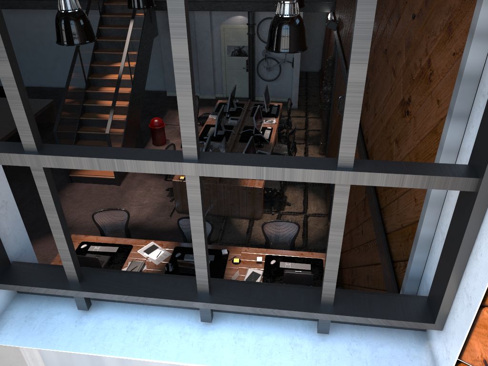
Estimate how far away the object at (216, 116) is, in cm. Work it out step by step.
Opposite edges: (209, 114), (222, 117)
True size ≈ 33.3 cm
Size in the image = √((222 − 209)² + (117 − 114)²) = 13 px
Focal length ≈ 420 px
Distance from the camera = focal length × true size / size in the image = 420 × 33.3 / 13 = 1075.8 cm
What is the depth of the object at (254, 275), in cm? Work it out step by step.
Opposite edges: (245, 274), (262, 276)
True size ≈ 23.3 cm
Size in the image = √((262 − 245)² + (276 − 274)²) = 17 px
Distance from the camera = focal length × true size / size in the image = 420 × 23.3 / 17 = 575.6 cm
